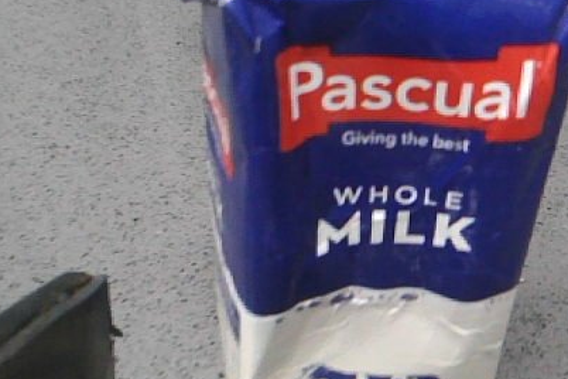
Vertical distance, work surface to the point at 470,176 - 0.147 m
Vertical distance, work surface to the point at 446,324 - 0.101 m
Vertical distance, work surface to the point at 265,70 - 0.174 m
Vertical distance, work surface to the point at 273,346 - 0.100 m
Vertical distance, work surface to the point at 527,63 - 0.173 m
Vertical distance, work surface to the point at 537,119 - 0.160 m
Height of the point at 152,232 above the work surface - 0.000 m
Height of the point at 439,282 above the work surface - 0.115 m
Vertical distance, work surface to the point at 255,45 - 0.179 m
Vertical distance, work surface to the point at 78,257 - 0.000 m
